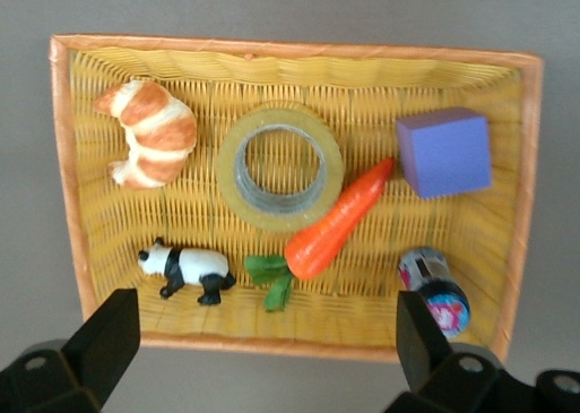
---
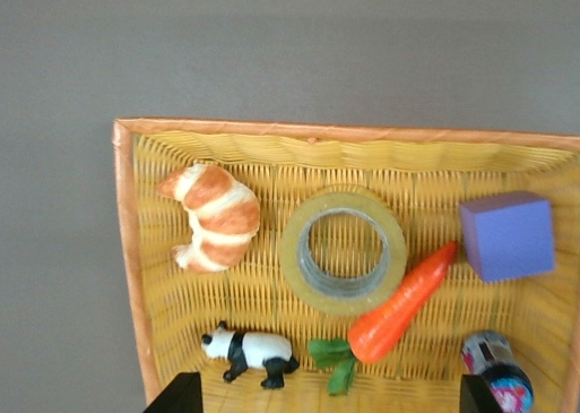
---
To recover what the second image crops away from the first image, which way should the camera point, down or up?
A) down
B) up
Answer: A)
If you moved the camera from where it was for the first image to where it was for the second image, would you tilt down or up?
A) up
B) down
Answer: A)
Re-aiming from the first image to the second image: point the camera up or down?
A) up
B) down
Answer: A)
